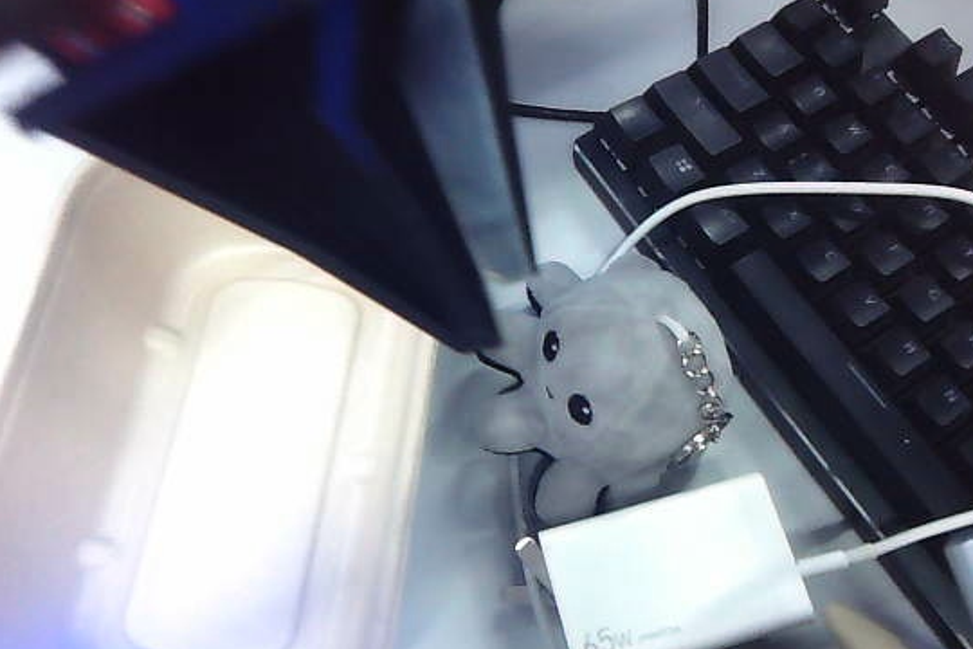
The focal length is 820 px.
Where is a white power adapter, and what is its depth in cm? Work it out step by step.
Position in the image: (663, 581)
Edges: (559, 610), (788, 546)
Apparent size = √((788 - 559)² + (610 - 546)²) = 238 px
Actual size ≈ 6.6 cm
Depth = focal length × actual size / apparent size = 820 × 6.6 / 238 = 22.7 cm
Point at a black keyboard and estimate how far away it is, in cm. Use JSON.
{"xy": [910, 343], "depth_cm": 25.9}
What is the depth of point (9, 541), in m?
0.219
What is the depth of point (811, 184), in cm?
27.1
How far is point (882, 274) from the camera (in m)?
0.265
